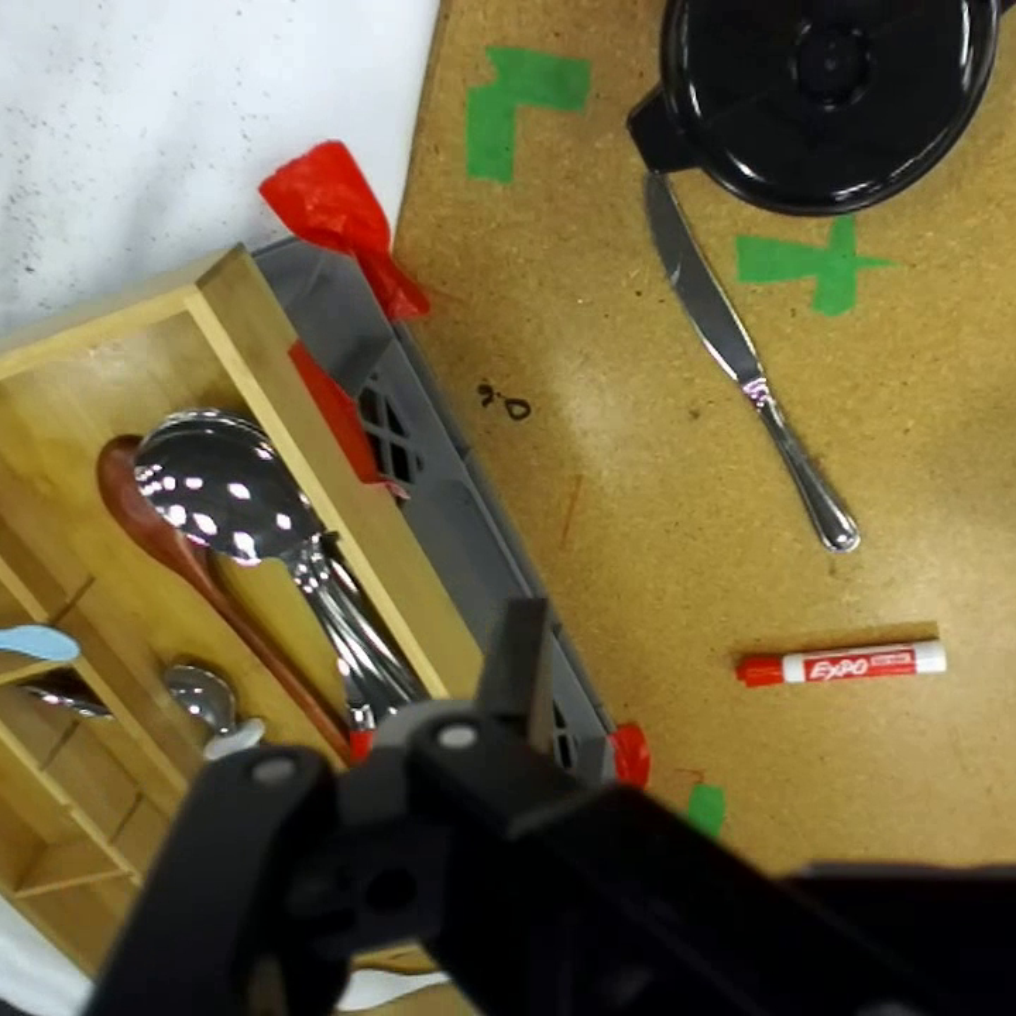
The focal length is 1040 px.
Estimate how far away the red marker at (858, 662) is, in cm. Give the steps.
Physical size ≈ 12.7 cm
Edge pixels: (734, 672), (944, 656)
Size in pixels = √((944 − 734)² + (672 − 656)²) = 211 px
Depth = focal length × physical size / size in pixels = 1040 × 12.7 / 211 = 62.6 cm
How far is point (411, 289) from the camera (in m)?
0.531
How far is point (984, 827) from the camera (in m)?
0.724
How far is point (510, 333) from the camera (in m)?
0.544
